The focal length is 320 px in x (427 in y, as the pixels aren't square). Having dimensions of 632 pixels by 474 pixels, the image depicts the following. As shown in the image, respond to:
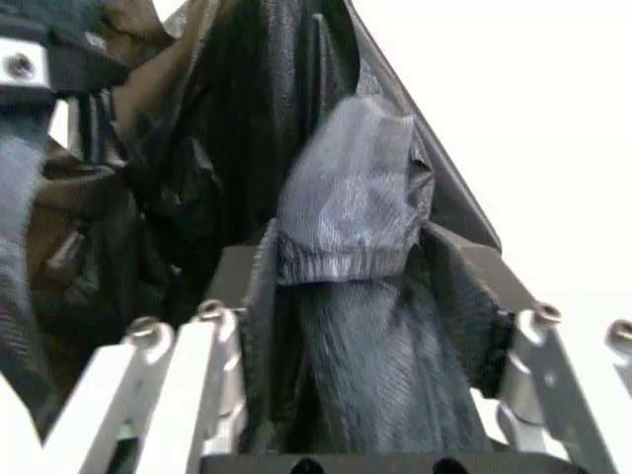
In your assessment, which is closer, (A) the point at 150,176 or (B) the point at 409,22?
(A) the point at 150,176

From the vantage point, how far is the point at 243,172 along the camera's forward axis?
0.171 meters

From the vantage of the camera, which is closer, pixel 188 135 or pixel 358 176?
pixel 358 176

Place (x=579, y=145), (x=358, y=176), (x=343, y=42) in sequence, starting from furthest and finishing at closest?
(x=579, y=145), (x=343, y=42), (x=358, y=176)

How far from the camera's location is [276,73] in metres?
0.157

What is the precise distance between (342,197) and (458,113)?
0.155m

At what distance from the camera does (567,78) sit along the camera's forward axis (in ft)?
0.651

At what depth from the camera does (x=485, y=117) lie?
0.214m

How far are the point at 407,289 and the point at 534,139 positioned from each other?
0.550 feet

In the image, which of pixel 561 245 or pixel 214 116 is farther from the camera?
pixel 561 245

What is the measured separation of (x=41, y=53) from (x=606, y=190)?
305mm

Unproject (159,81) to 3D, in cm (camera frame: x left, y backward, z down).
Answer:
(8.0, -16.7, -6.2)

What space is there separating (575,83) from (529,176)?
0.048 metres

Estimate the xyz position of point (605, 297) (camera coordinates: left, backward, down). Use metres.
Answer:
(-0.210, -0.227, 0.032)

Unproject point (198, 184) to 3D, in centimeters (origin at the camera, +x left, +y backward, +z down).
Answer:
(6.2, -17.5, -2.2)

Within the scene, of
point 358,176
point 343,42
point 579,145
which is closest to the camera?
point 358,176

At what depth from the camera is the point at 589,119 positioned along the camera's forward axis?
20.1cm

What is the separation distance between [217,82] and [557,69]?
0.206 metres

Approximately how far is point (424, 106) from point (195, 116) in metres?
0.151

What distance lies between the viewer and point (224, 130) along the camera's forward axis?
6.69 inches

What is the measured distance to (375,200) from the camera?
104mm

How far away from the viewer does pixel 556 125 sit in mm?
206

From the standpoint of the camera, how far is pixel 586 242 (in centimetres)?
22.0
